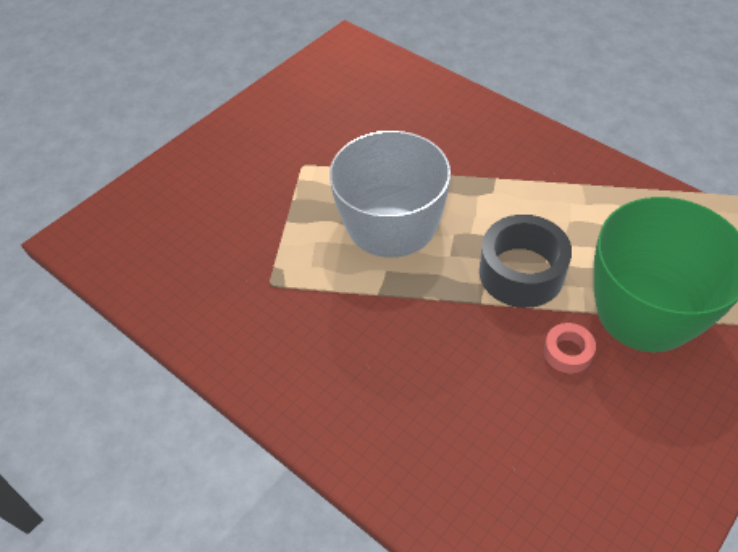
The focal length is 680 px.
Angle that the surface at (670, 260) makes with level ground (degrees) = 74
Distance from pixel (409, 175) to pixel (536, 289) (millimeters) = 241
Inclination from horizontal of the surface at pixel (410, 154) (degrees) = 84
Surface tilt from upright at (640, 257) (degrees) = 17
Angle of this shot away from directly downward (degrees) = 38
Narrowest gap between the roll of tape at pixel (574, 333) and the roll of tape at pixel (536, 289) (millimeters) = 40
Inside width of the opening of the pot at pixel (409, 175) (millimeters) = 138
